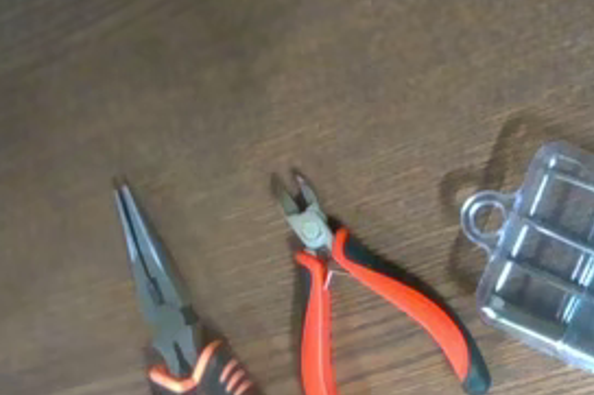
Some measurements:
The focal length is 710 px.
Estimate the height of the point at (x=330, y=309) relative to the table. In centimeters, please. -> 0.0
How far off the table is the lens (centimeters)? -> 27.7
